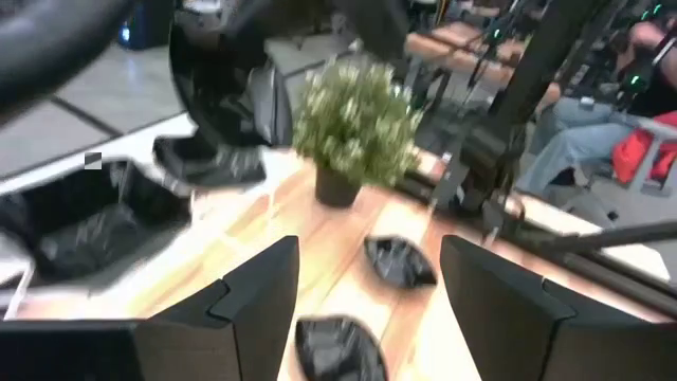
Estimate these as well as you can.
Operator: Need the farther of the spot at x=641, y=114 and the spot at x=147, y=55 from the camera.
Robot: The spot at x=147, y=55.
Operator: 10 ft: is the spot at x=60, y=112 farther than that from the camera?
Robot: No.
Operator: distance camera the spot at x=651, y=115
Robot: About 5.3 ft.
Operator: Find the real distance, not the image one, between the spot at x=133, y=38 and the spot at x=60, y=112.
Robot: About 3.9 ft.
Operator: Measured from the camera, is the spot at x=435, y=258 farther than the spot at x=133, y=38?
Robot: No.
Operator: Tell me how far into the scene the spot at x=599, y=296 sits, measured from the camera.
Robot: About 1.7 ft.
